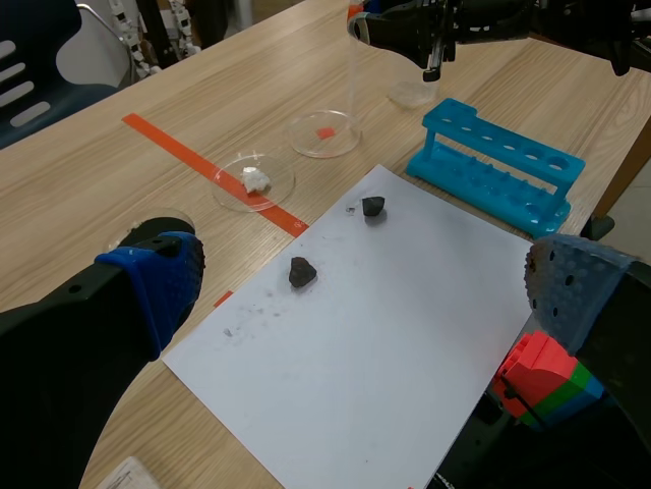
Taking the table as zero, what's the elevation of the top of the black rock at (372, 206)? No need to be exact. 2 centimeters.
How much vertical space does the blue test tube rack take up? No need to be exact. 8 centimeters.
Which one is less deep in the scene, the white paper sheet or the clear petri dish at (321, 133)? The white paper sheet.
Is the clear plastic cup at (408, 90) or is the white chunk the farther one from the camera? The clear plastic cup.
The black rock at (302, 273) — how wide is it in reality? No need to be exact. 2 centimeters.
